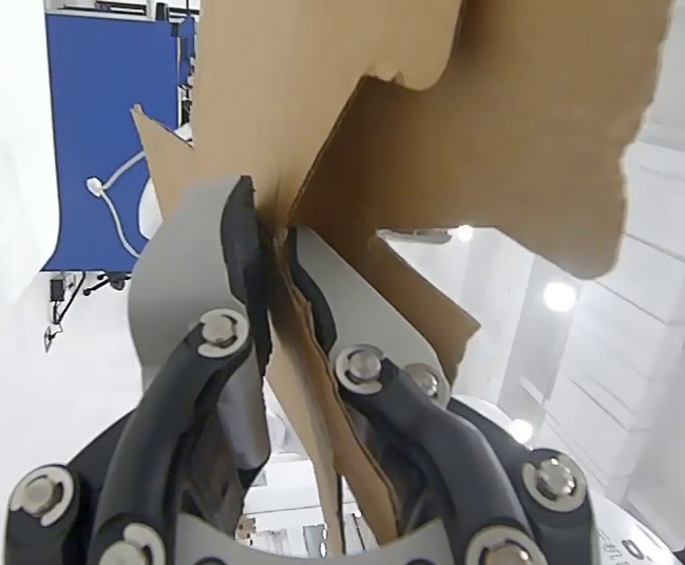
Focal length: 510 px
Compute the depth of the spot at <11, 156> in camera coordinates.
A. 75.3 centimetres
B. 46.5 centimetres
B.

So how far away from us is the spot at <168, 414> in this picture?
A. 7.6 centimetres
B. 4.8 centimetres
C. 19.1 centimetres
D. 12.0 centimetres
A.

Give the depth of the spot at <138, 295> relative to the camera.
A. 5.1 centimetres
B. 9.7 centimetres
B.

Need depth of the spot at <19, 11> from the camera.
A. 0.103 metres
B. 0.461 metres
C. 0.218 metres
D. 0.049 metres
B.

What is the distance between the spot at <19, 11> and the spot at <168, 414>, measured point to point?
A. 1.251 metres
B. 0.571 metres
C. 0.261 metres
B.

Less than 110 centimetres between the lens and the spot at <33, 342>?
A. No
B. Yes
A.

